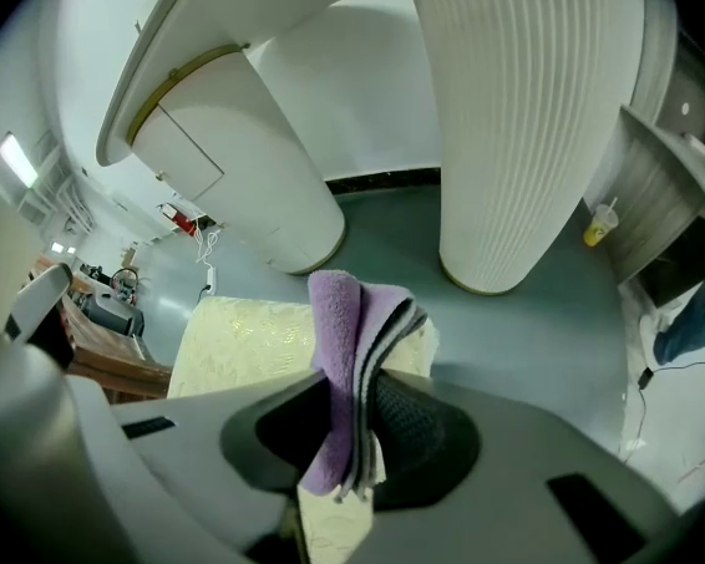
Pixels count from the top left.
Question: how far is the surface at column 275, row 217 from the cloth at column 345, row 369 in real life
Roughly is fine. Spell it out.
Answer: Fifty-three centimetres

Question: What depth does the camera see the surface at column 236, row 217 at? Roughly is fine. Spell it out.
Answer: Forty-six centimetres

Question: what's the real distance the surface at column 219, row 265 to the surface at column 186, row 242
Roughly is fine. Spell it out.
Answer: One hundred twelve centimetres

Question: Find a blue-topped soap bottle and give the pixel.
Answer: Not visible

